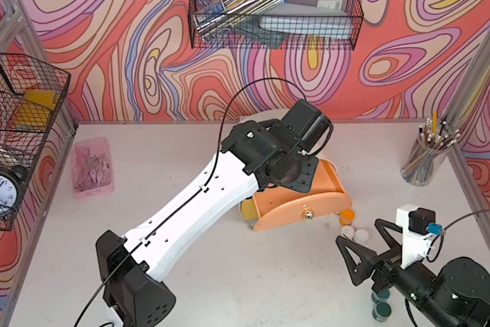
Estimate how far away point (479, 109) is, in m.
1.12
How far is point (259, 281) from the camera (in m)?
0.91
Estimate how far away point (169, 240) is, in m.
0.48
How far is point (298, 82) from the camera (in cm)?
116.8
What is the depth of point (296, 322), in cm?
85.4
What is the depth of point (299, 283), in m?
0.91
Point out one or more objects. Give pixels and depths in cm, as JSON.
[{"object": "pencil holder cup", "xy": [435, 137], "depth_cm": 96.9}, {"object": "pink plastic case", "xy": [91, 170], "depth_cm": 109.1}]
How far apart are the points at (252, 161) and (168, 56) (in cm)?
68.8
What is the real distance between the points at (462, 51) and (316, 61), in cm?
39.6
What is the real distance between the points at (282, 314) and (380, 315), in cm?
20.5
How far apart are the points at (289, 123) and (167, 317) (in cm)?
32.0
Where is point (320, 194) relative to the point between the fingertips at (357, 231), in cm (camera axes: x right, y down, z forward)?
-5.2, -6.0, 6.2
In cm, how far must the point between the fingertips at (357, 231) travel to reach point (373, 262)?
10.6
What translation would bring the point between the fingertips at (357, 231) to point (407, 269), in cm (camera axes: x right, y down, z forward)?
5.0, 4.2, -9.1
